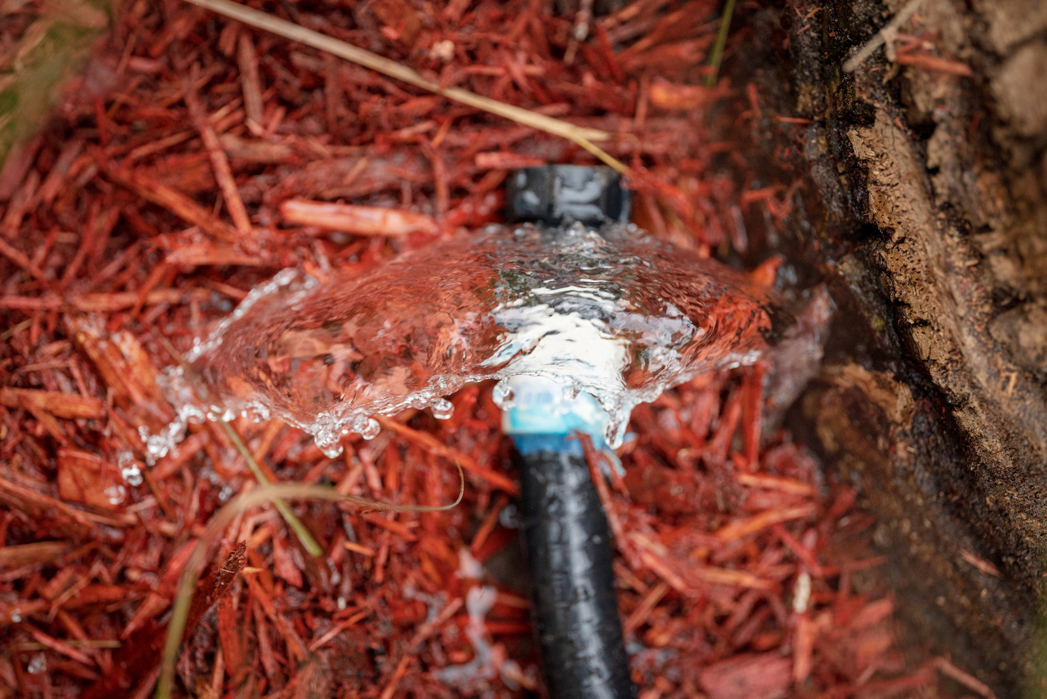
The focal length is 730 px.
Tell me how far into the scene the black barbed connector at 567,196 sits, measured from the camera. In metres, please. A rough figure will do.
That's 0.15 m.
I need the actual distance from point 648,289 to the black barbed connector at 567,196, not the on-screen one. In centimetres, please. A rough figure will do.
Somewhere around 4 cm.
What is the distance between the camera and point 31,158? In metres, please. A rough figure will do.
Around 0.16 m.
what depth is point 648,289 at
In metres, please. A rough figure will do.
It's roughly 0.13 m from the lens.
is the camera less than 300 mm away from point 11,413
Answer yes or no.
Yes
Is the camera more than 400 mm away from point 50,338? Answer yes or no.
No
